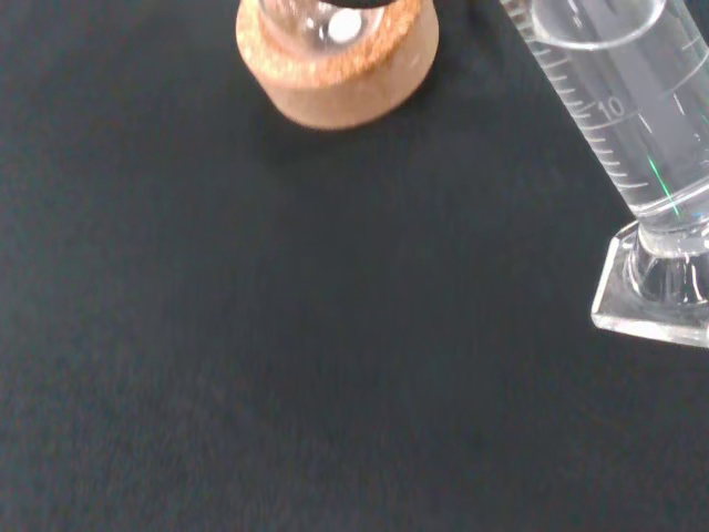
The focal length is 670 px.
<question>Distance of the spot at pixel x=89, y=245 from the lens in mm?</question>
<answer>It's roughly 297 millimeters from the lens.</answer>
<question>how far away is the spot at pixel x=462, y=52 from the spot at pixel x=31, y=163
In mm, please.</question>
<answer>Looks like 208 millimeters.</answer>
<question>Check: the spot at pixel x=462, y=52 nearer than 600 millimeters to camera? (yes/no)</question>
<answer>Yes</answer>
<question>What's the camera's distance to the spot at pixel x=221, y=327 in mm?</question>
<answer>It's about 263 millimeters away.</answer>
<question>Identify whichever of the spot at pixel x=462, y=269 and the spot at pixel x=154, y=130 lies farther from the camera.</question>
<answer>The spot at pixel x=154, y=130 is farther.</answer>
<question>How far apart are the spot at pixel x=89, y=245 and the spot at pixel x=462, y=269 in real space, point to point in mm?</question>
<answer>It comes to 164 millimeters.</answer>
